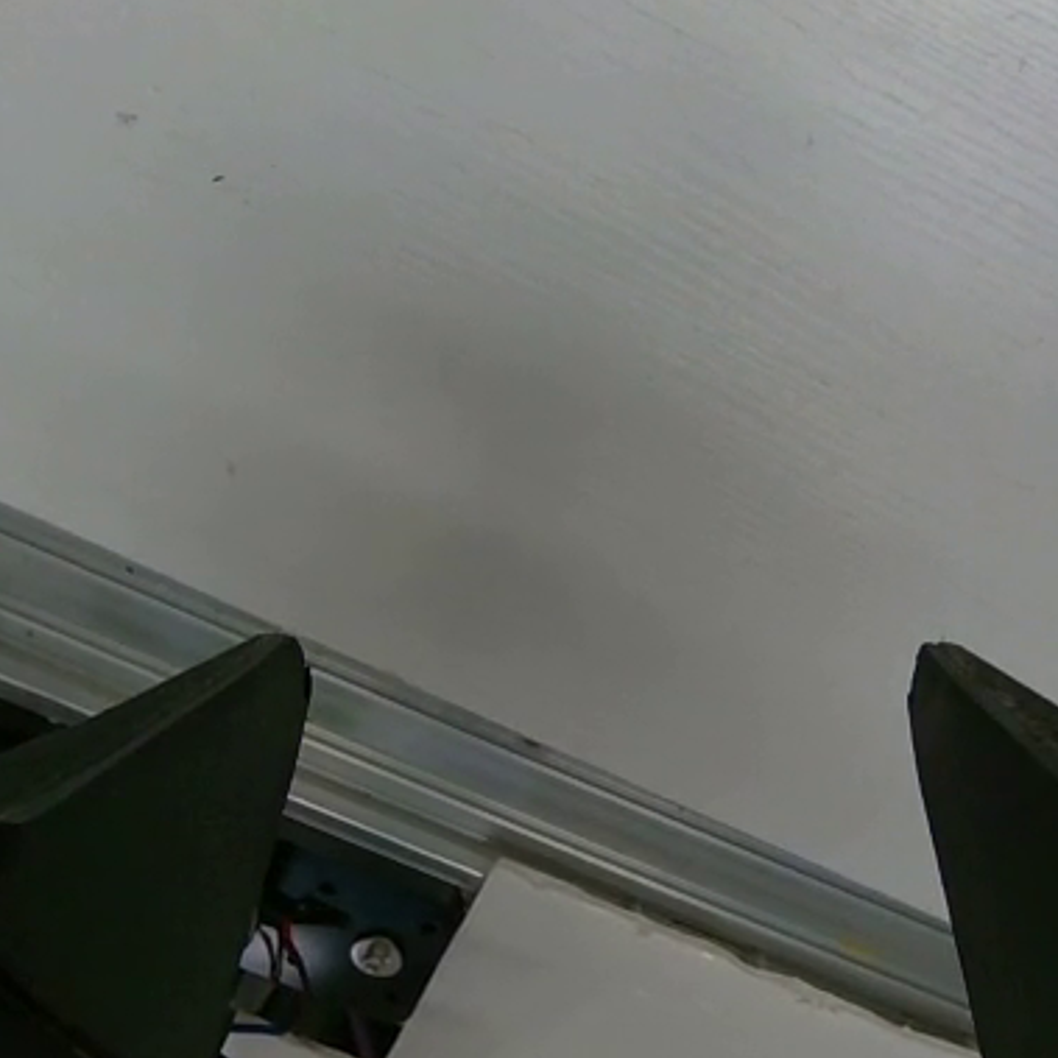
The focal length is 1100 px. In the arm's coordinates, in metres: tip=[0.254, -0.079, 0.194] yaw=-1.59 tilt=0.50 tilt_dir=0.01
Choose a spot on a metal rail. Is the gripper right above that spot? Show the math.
Metal rail: pixel (62, 626)
Spot straight below the gripper: (638, 360)
Error right in the picture ≈ -0.201 m
Error up in the picture ≈ -0.097 m
Picture right, in the arm's axes = (cos(yaw), sin(yaw)) = (cos(-1.59), sin(-1.59)) = (-0.019, -1.000)
Picture up, in the arm's axes = (-sin(yaw), cos(yaw)) = (1.000, -0.019)
Move = error right × picture right + error up × picture up = -0.201 × (-0.019, -1.000) + (-0.097) × (1.000, -0.019) = (-0.093, 0.203) m
Target = tip + move = (0.254, -0.079) + (-0.093, 0.203) = (0.161, 0.124) m
Distance to move = √((-0.093)² + 0.203²) = 0.223 m
Lined up (within 0.02 m)? 0.223 ≥ 0.02, so no
